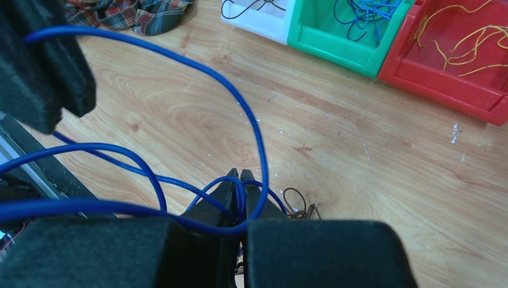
Q1. Was the camera aimed too far right to have the plaid shirt @ column 152, row 16 centred?
A) yes
B) no
A1. A

Q2. After spinning the image half a turn, is the glossy red plastic bin @ column 473, row 93 on the left-hand side?
A) no
B) yes
A2. B

Q3. Say someone nudges the glossy red plastic bin @ column 473, row 93 straight away from the middle of the picture. Would it slide right or left?
A) left
B) right
A3. B

